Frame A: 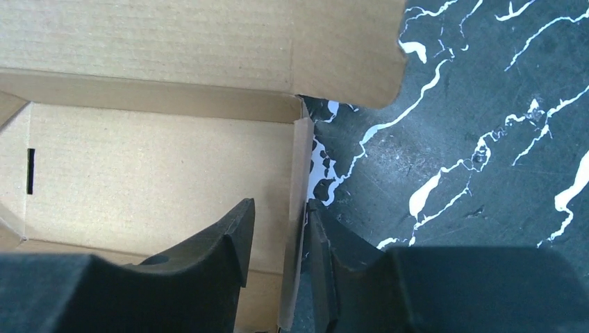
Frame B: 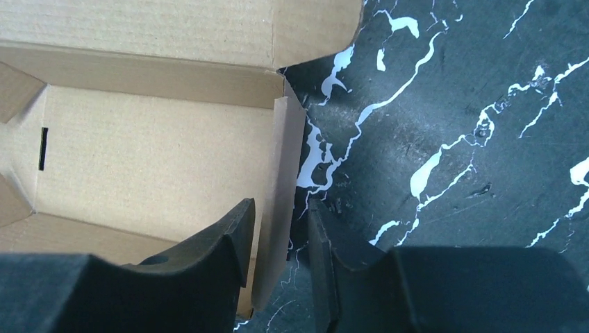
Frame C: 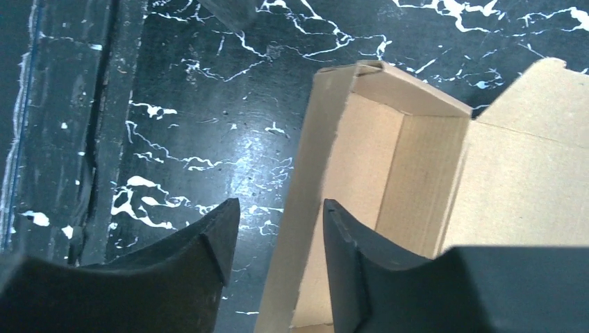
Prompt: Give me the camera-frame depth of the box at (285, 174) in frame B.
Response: 13.3 cm

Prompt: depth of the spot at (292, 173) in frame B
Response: 14.9 cm

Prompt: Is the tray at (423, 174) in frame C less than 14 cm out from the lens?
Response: Nope

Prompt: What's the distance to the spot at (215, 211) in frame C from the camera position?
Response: 12.1 cm

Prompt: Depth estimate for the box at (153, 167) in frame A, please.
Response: 18.0 cm

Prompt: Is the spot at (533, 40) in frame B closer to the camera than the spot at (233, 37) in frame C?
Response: Yep

